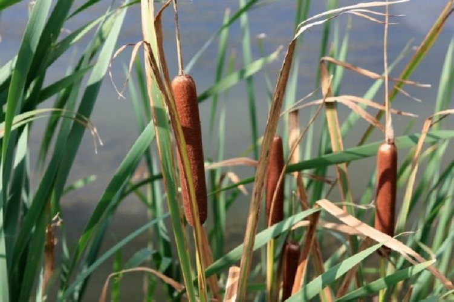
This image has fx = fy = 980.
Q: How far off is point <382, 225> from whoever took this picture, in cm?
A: 107.8 cm
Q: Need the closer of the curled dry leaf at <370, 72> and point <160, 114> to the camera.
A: point <160, 114>
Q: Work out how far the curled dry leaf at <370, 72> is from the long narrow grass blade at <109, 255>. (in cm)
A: 37.6 cm
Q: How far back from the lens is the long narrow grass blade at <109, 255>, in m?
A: 1.169 m
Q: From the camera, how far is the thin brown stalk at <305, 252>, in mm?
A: 1139 mm
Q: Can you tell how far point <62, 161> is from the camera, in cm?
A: 113.6 cm
